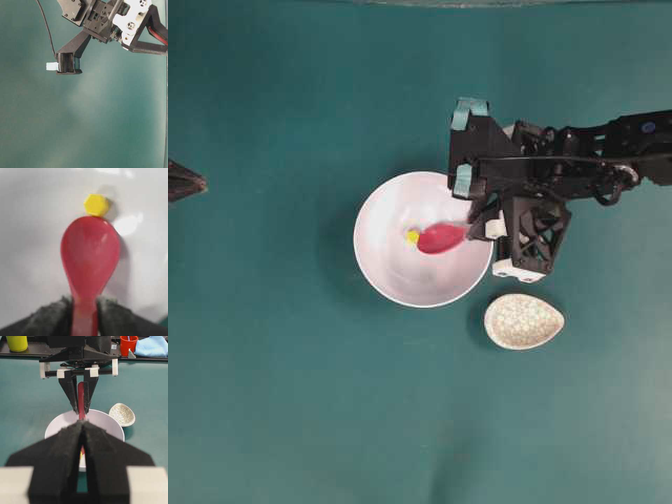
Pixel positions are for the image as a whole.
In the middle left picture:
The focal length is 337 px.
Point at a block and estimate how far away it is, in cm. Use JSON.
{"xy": [96, 205], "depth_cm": 22.6}
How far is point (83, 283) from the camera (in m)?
0.18
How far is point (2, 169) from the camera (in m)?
0.21
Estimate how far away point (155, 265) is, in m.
0.21
